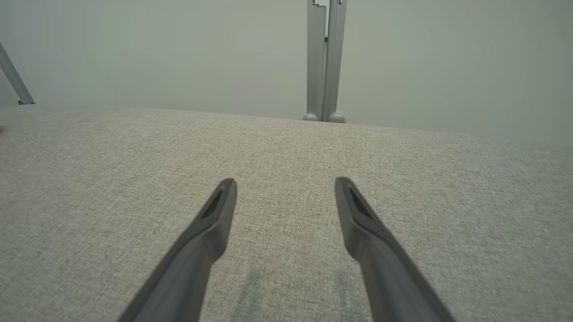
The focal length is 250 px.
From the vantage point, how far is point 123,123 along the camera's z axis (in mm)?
290

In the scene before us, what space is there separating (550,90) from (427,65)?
220 millimetres

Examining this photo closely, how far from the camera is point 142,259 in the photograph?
0.446 feet

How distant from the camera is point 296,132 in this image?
0.263m

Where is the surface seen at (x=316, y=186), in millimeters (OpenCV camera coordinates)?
(22, 19, 183)

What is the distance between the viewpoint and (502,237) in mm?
148

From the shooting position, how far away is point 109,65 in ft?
1.896

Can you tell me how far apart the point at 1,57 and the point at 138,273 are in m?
0.896

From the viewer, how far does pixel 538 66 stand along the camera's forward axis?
42.5 centimetres

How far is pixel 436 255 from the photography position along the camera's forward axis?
0.139m

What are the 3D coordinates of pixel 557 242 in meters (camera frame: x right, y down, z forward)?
(0.160, 0.048, 0.145)

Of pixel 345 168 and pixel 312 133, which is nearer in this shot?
pixel 345 168

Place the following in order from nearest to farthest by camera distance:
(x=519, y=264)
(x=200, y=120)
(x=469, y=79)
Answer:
(x=519, y=264) < (x=200, y=120) < (x=469, y=79)

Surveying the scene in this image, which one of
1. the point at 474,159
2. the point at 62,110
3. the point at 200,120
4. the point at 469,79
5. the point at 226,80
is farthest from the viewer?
the point at 226,80

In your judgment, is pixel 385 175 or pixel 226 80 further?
pixel 226 80

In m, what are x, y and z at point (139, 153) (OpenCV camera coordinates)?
(-0.137, -0.007, 0.227)

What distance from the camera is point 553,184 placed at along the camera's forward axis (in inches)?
7.44

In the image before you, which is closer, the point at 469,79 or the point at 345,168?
the point at 345,168

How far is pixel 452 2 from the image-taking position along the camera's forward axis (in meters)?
0.402

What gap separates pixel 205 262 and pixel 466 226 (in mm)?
157

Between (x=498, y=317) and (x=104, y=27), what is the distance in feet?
2.429

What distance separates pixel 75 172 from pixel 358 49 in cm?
46.5
